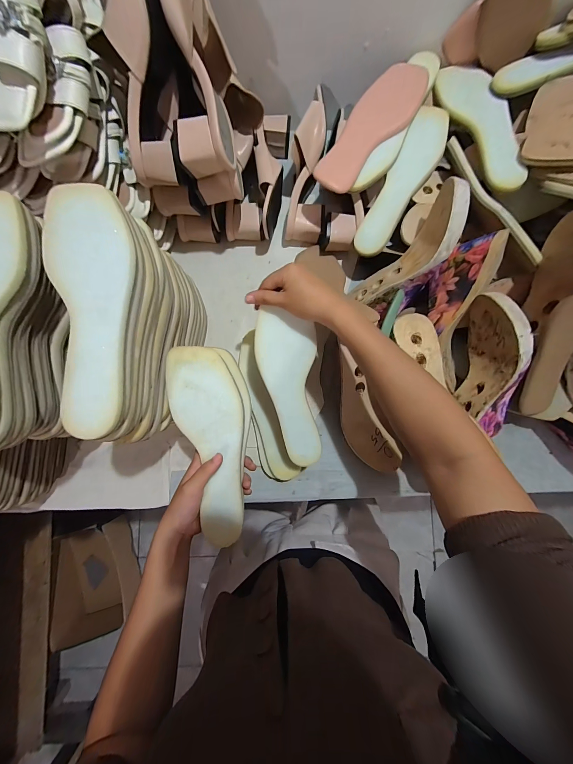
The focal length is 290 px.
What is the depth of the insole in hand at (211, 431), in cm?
35.5
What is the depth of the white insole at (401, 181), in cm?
43.8
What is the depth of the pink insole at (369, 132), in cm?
43.0
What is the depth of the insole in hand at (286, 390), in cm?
39.2
